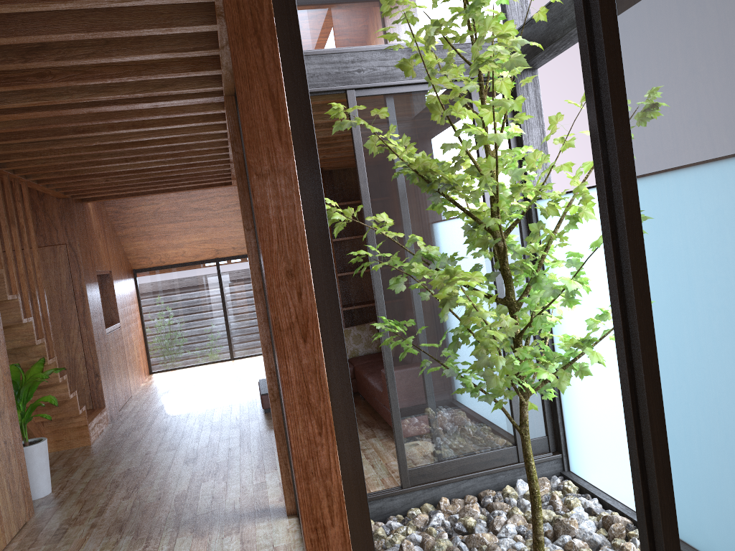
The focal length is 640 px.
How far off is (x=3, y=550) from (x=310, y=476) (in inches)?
122

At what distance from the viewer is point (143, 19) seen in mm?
2316

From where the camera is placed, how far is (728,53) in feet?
5.40

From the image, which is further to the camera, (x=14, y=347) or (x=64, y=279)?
(x=64, y=279)

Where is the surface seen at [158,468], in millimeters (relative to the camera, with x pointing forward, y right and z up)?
(4700, -1622, -1396)

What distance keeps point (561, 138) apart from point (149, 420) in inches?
204

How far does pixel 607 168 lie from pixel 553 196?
102 centimetres

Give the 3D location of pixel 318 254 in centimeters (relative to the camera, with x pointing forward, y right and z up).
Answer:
(145, -14, 6)

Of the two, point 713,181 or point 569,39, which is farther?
point 569,39

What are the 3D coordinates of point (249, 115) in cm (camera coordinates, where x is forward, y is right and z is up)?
(136, -27, 35)

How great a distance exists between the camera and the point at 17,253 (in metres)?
4.68

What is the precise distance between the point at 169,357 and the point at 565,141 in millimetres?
8049

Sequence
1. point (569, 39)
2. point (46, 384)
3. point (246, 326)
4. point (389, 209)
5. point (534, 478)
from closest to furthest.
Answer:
point (534, 478) < point (569, 39) < point (389, 209) < point (46, 384) < point (246, 326)

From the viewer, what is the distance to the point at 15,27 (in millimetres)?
2226

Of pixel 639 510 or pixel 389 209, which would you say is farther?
pixel 389 209

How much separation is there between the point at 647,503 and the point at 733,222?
767mm

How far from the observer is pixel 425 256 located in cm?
280

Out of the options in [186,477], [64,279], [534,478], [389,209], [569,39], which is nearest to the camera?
[534,478]

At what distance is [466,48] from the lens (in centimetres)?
365

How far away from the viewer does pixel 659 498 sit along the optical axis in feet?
5.28

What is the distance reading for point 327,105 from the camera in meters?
4.07

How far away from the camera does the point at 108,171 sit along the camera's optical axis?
16.9ft

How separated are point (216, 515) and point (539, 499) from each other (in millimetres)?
1912
